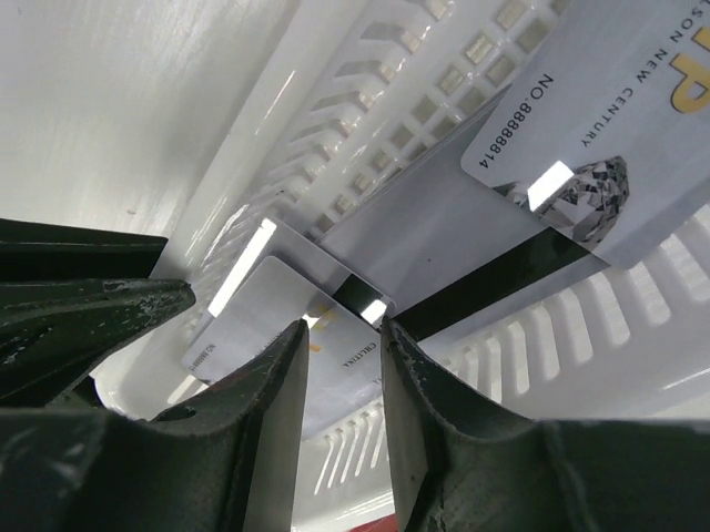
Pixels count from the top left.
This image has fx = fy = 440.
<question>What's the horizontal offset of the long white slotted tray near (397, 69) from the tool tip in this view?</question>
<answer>Looks like 1.5 centimetres to the right.</answer>
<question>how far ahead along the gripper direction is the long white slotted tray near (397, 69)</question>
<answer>That'd be 3.0 centimetres.</answer>
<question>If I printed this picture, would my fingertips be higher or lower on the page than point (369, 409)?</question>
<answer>The fingertips are higher in the picture.</answer>
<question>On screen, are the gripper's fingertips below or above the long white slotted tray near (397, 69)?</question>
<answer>The gripper's fingertips appear below the long white slotted tray near (397, 69) in the 2D image.</answer>
